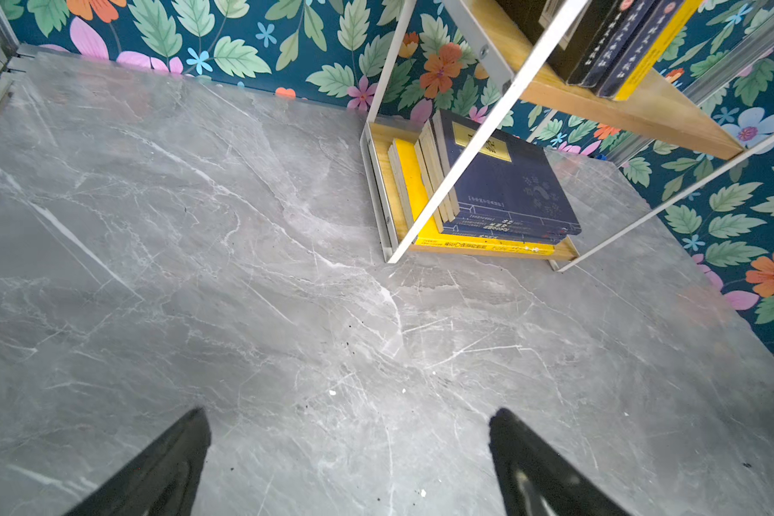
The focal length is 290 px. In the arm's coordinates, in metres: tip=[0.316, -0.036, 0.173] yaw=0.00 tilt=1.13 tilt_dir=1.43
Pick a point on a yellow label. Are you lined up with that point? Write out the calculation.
Yellow label: pixel (495, 148)
Where the gripper would land if lowered straight down: (292, 460)
Error right in the image ~ 0.204 m
Error up in the image ~ 0.307 m
Image right, in the arm's axes = (cos(yaw), sin(yaw)) = (cos(0.00), sin(0.00)) = (1.000, 0.000)
Image up, in the arm's axes = (-sin(yaw), cos(yaw)) = (0.000, 1.000)
Move = error right * image right + error up * image up = 0.204 * (1.000, 0.000) + 0.307 * (0.000, 1.000) = (0.204, 0.307) m
Goal = tip + move = (0.316, -0.036) + (0.204, 0.307) = (0.520, 0.271) m
Distance to move = sqrt(0.204**2 + 0.307**2) = 0.369 m
Lined up (within 0.02 m)? 0.369 >= 0.02, so no
